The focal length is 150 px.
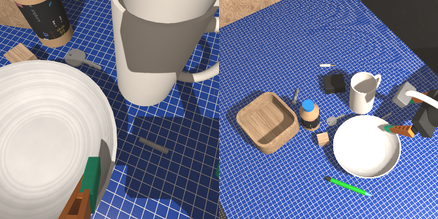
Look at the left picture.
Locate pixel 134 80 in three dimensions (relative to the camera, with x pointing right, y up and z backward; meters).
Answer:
(0.023, 0.027, -0.140)

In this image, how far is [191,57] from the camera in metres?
0.206

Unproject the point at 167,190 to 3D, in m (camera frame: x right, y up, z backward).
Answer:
(0.059, -0.082, -0.150)

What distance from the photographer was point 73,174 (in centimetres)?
16.0

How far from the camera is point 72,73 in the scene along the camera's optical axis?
0.165 metres

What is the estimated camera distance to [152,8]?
13.9cm

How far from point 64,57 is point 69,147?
13.0cm

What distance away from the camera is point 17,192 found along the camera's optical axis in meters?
0.159

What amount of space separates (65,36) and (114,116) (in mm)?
141

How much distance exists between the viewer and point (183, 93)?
18.7 cm

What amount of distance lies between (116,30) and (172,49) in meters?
0.042

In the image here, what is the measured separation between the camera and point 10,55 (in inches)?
7.88

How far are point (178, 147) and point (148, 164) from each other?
39 millimetres

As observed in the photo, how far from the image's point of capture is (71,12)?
0.259 meters

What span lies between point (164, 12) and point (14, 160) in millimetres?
216

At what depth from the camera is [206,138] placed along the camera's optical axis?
16.4 cm

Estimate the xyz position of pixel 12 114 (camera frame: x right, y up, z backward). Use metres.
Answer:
(-0.114, -0.005, -0.188)
